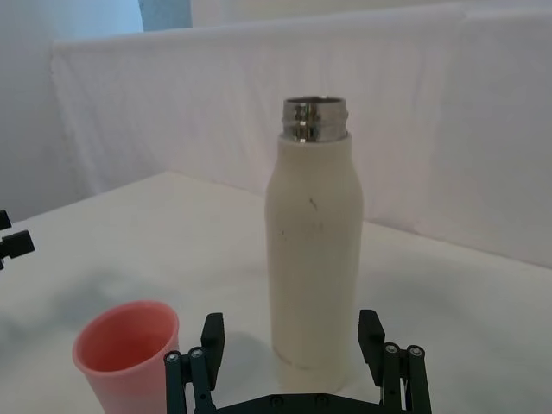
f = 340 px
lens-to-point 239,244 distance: 51.4 centimeters.
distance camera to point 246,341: 33.3 centimeters.
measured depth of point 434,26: 40.1 centimeters.
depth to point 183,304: 39.0 centimeters.
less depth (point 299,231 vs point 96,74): Point 299,231.
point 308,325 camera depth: 25.3 centimeters.
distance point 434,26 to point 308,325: 37.5 centimeters.
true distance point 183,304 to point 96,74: 70.5 centimeters.
